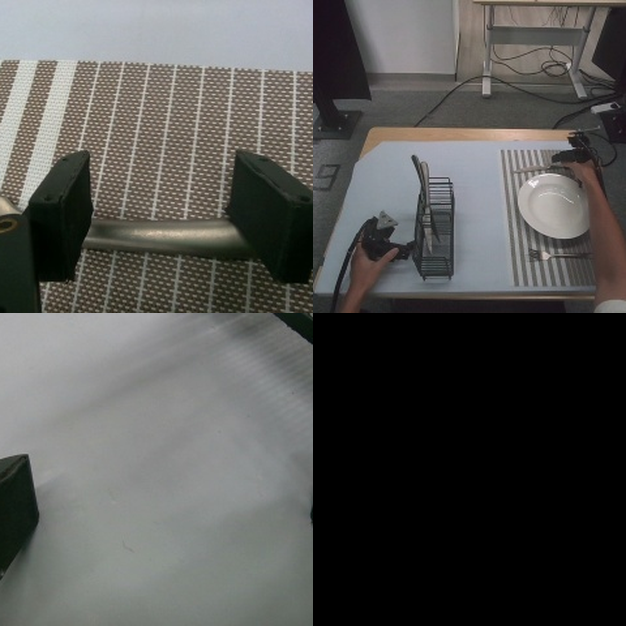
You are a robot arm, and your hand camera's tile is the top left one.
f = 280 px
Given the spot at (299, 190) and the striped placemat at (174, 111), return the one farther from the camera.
The striped placemat at (174, 111) lies farther out.

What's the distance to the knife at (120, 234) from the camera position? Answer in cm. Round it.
Depth: 11 centimetres.

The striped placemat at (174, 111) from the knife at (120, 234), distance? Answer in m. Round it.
That's roughly 0.06 metres.

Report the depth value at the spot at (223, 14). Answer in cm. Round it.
The spot at (223, 14) sits about 14 centimetres away.

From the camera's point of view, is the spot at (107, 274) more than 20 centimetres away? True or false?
False

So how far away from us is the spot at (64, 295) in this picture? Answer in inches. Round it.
4 inches.

